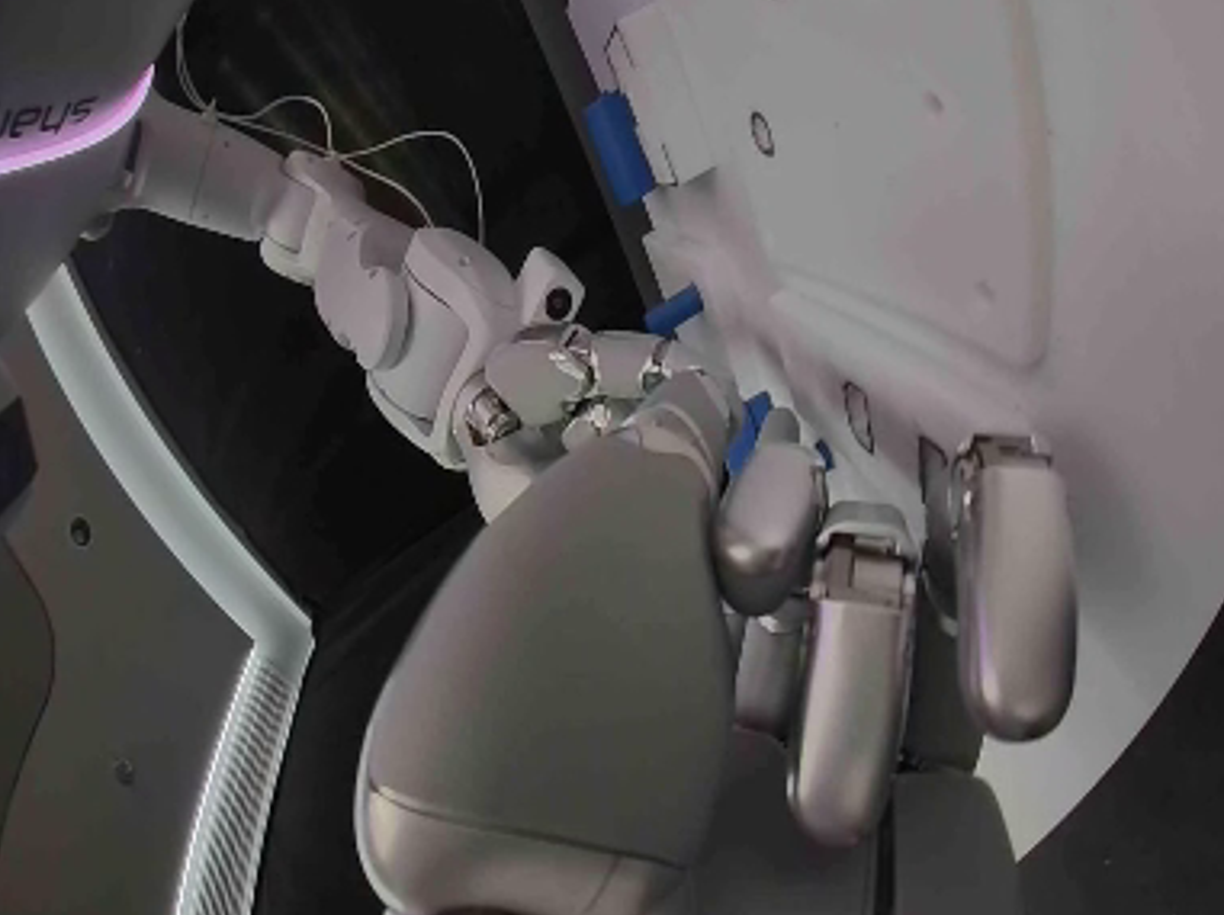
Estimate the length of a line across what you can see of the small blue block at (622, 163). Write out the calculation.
Actual size ≈ 6.0 cm
Opposite edges: (601, 94), (635, 202)
Size in the image = √((635 − 601)² + (202 − 94)²) = 113 px
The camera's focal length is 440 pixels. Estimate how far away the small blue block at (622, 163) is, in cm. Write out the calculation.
Distance = focal length × actual size / size in the image = 440 × 6.0 / 113 = 23.4 cm
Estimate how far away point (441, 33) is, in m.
0.502
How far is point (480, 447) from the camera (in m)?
0.223
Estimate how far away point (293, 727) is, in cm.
113.3
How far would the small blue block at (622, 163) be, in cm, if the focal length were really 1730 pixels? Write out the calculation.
Distance = focal length × actual size / size in the image = 1730 × 6.0 / 113 = 91.9 cm
